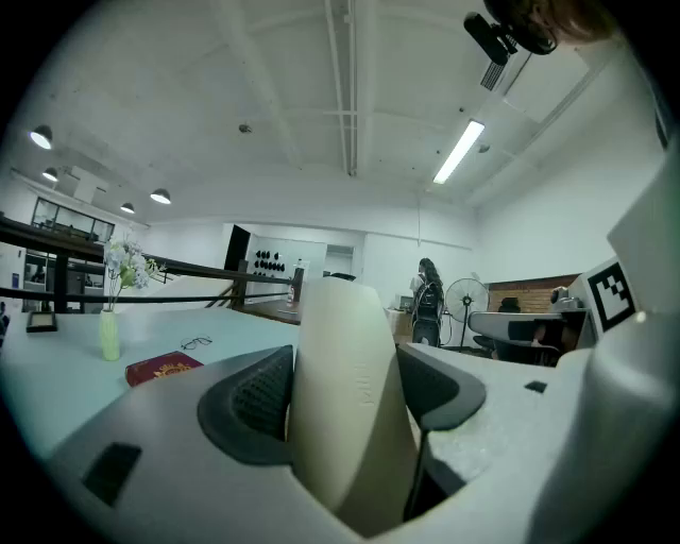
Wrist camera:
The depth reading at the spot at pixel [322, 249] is 4.91 metres.
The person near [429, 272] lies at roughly 1.76 metres from the camera.
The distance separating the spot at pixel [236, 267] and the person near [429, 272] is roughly 4.79 metres.
